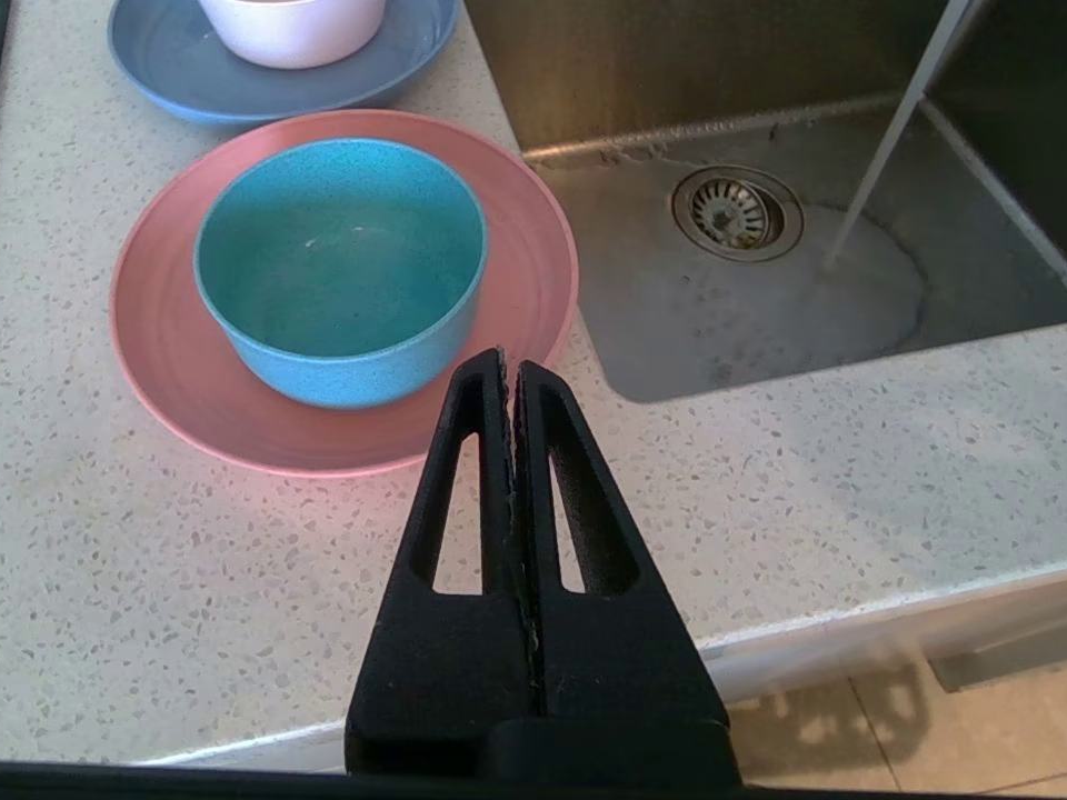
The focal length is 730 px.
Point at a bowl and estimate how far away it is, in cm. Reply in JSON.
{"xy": [343, 235], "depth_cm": 32.0}
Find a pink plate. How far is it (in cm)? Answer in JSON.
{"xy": [275, 435], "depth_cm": 26.9}
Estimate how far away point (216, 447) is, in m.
0.25
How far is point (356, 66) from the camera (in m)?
0.40
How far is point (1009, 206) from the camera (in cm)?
62.0
